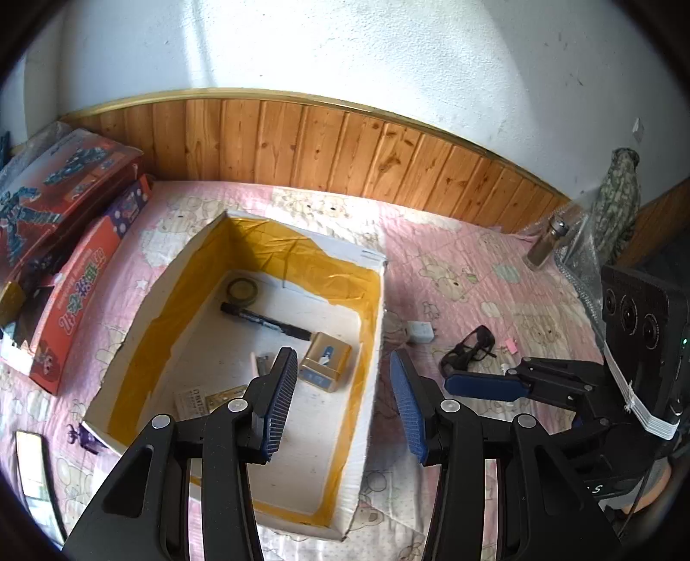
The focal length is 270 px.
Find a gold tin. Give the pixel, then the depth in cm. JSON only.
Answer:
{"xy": [325, 360], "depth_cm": 29.7}

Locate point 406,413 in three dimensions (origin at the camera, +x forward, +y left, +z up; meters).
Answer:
(0.086, -0.023, -0.046)

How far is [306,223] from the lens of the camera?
20.52 inches

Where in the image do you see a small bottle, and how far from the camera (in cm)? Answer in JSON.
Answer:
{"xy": [546, 244], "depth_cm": 61.7}

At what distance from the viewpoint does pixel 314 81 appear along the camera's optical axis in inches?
17.08

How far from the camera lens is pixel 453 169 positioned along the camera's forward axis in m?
0.60

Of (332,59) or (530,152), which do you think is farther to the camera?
(530,152)

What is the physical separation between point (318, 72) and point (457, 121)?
0.34 metres

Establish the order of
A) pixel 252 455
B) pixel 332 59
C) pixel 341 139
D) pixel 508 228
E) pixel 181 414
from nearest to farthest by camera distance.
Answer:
pixel 252 455
pixel 181 414
pixel 332 59
pixel 341 139
pixel 508 228

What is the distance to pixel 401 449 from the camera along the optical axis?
28.5 centimetres

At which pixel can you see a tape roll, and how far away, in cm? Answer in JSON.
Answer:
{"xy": [243, 288], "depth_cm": 38.0}

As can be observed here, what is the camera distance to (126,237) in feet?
1.28

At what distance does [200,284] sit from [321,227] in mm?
284

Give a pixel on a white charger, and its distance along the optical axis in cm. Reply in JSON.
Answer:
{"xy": [420, 332], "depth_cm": 39.3}

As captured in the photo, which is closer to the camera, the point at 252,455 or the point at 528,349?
the point at 252,455

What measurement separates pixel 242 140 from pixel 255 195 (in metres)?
0.14

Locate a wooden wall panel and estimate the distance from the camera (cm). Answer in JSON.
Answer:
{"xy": [345, 151], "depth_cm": 56.1}

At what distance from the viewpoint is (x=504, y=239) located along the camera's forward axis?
0.73 metres

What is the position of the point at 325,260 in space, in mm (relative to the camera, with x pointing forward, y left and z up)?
(351, 21, 34)

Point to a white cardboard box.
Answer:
(370, 344)

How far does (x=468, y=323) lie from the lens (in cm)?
45.6

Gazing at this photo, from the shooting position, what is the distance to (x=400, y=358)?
0.350 ft

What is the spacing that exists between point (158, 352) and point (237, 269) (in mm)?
189
